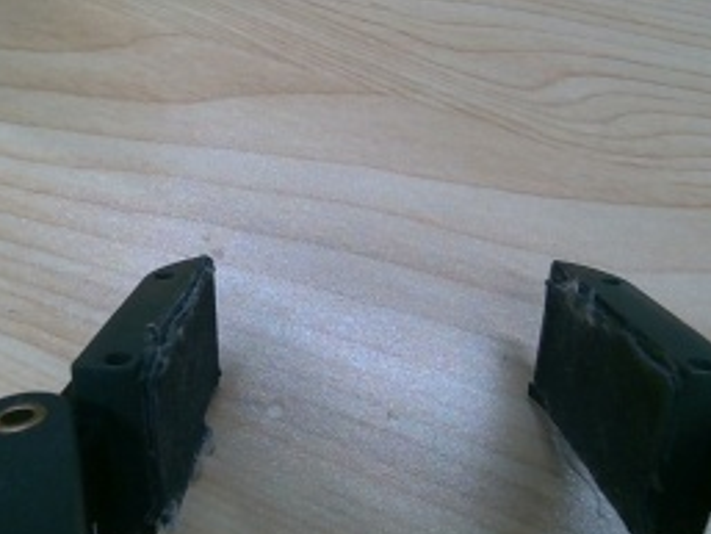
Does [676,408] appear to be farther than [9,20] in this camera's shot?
No

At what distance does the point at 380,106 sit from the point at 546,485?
0.088m

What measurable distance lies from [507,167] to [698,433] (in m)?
0.077

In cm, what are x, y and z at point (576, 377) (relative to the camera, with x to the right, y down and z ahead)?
(3.1, 1.5, 8.4)

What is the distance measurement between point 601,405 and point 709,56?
118 mm

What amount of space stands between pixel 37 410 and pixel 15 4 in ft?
0.452

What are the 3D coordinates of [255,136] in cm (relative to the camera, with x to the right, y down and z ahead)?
(-2.3, -2.9, 13.5)

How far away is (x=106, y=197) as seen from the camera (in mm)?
125

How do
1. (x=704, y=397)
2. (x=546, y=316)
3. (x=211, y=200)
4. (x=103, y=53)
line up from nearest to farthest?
(x=704, y=397)
(x=546, y=316)
(x=211, y=200)
(x=103, y=53)

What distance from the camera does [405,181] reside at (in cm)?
13.1

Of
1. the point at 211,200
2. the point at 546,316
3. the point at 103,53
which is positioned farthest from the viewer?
the point at 103,53

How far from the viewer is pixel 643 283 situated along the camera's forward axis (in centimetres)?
12.0

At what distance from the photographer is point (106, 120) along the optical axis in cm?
13.6

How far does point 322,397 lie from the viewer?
105 millimetres

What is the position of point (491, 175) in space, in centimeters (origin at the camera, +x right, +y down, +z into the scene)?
(2.9, -2.0, 13.2)

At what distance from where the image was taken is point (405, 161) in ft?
0.437

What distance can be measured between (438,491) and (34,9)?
6.06 inches

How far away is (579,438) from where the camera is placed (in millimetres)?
96

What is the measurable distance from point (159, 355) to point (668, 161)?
0.119 metres

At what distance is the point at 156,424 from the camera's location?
0.221 ft

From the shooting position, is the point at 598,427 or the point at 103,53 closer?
the point at 598,427

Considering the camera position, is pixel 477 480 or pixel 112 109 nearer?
pixel 477 480

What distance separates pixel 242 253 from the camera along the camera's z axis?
0.392 feet
